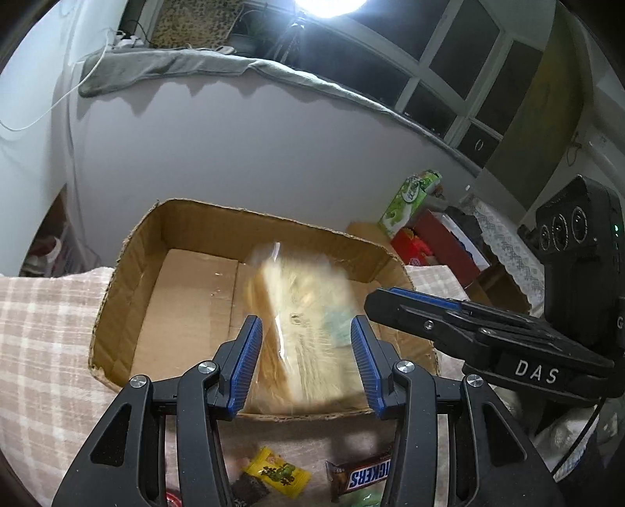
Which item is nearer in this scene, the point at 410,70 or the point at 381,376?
the point at 381,376

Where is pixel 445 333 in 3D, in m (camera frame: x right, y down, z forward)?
(0.061, 0.033, 0.091)

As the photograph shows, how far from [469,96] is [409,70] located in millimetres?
740

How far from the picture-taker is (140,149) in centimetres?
42.5

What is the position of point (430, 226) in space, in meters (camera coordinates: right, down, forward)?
(0.451, -0.122, 0.798)

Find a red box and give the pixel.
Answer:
[430,242]

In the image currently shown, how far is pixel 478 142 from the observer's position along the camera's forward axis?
5.232 feet

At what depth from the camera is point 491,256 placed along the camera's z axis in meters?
0.97

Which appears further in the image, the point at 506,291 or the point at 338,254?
the point at 506,291

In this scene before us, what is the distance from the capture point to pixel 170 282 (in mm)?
201

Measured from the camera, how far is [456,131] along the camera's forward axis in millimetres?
1579

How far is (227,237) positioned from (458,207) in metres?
1.22

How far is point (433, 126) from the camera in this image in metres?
1.55

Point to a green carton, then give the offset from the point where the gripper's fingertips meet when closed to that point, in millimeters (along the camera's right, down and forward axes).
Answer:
(410, 203), offset (384, -243, 693)

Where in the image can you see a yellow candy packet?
[279, 472]

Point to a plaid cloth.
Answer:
[47,332]

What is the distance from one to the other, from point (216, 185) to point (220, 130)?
153 millimetres

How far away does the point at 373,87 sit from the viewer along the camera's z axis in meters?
1.20

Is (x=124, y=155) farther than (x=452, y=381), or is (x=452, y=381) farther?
(x=124, y=155)

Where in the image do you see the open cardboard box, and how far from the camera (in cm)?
(195, 218), 21.0 cm

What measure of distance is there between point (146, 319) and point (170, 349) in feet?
0.12

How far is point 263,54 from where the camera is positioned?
0.79 meters
